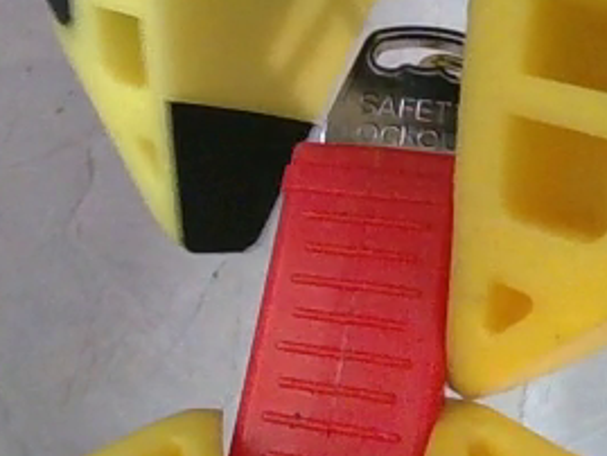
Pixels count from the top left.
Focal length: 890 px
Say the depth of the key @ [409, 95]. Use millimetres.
106 mm
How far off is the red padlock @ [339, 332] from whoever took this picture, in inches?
4 in
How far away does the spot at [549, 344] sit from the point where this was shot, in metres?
0.08 m
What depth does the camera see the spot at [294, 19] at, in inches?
5 in
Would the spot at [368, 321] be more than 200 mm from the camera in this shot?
No
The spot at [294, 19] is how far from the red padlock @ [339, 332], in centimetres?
5 cm
